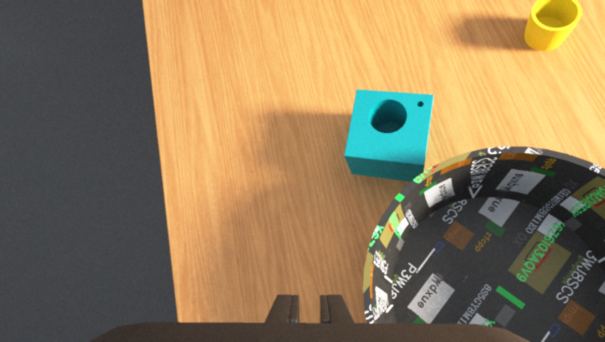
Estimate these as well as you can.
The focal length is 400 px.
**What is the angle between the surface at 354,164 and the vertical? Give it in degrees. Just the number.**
0

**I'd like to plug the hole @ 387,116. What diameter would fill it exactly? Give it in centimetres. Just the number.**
3.0

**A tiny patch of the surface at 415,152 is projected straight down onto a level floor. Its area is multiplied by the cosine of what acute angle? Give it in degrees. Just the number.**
0

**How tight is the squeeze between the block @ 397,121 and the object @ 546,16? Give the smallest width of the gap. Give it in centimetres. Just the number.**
10.9

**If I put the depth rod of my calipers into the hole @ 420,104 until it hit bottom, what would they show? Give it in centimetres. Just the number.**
0.8

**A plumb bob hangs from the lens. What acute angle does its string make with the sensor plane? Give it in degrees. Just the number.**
68

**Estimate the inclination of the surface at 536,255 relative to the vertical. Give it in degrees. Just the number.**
90

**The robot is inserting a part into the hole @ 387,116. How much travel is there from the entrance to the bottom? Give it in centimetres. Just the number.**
4.6

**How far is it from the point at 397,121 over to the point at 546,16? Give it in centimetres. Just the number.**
16.2

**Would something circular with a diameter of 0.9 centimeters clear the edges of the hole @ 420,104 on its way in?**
Nope.

